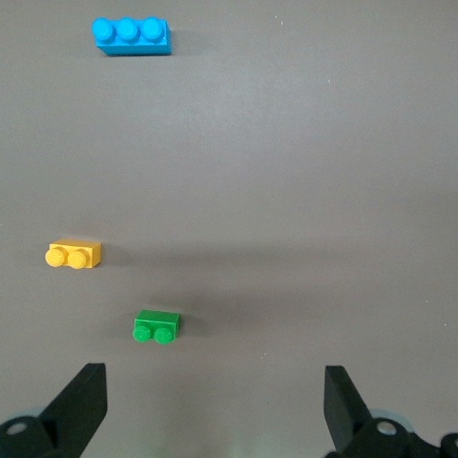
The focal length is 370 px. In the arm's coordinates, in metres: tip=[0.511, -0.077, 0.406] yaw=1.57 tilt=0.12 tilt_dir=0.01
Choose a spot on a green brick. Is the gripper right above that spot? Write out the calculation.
Green brick: pixel (159, 326)
Where the gripper would land: (233, 216)
Error right in the image ≈ -0.115 m
Error up in the image ≈ -0.159 m
Image right, in the arm's axes = (cos(yaw), sin(yaw)) = (cos(1.57), sin(1.57)) = (0.001, 1.000)
Image up, in the arm's axes = (-sin(yaw), cos(yaw)) = (-1.000, 0.001)
Move = error right * image right + error up * image up = -0.115 * (0.001, 1.000) + (-0.159) * (-1.000, 0.001) = (0.159, -0.115) m
Goal = tip + move = (0.511, -0.077) + (0.159, -0.115) = (0.670, -0.192) m
Length of the move = sqrt(0.159^2 + (-0.115)^2) = 0.196 m
Lined up (within 0.02 m)? 0.196 >= 0.02, so no
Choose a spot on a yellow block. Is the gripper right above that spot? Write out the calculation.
Yellow block: pixel (67, 252)
Where the gripper would land: (233, 216)
Error right in the image ≈ -0.241 m
Error up in the image ≈ -0.039 m
Image right, in the arm's axes = (cos(yaw), sin(yaw)) = (cos(1.57), sin(1.57)) = (0.001, 1.000)
Image up, in the arm's axes = (-sin(yaw), cos(yaw)) = (-1.000, 0.001)
Move = error right * image right + error up * image up = -0.241 * (0.001, 1.000) + (-0.039) * (-1.000, 0.001) = (0.039, -0.241) m
Goal = tip + move = (0.511, -0.077) + (0.039, -0.241) = (0.550, -0.318) m
Length of the move = sqrt(0.039^2 + (-0.241)^2) = 0.244 m
Lined up (within 0.02 m)? 0.244 >= 0.02, so no
